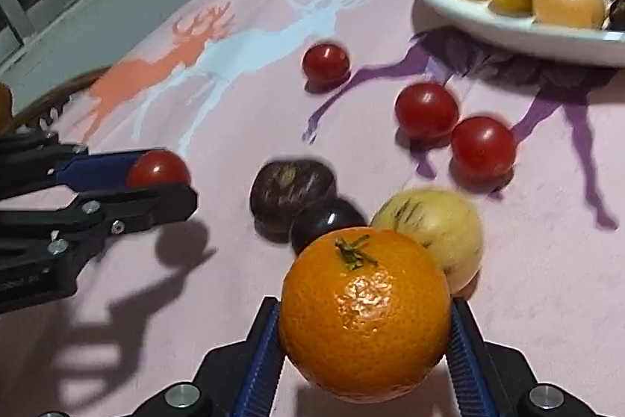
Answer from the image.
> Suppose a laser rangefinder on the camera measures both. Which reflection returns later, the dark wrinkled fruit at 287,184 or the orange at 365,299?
the dark wrinkled fruit
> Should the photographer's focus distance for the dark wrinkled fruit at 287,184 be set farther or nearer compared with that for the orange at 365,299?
farther
